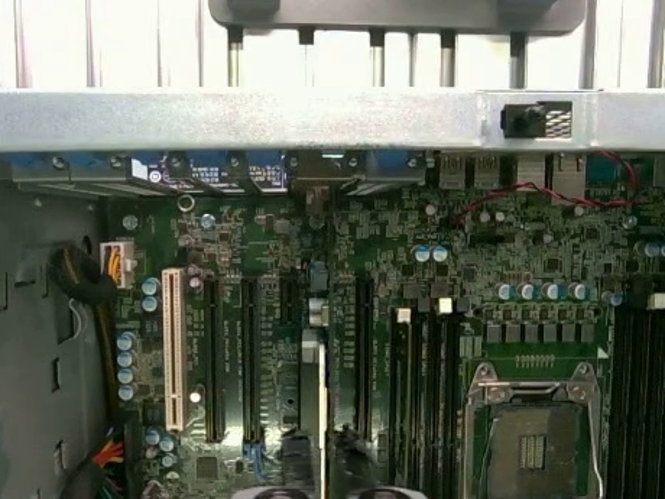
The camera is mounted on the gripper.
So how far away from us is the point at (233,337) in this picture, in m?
0.306 m from the camera.
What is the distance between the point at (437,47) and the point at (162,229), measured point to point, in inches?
approx 7.2 in
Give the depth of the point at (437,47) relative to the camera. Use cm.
33.0 cm.
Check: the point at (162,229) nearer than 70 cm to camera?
Yes
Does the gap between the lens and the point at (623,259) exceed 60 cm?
No
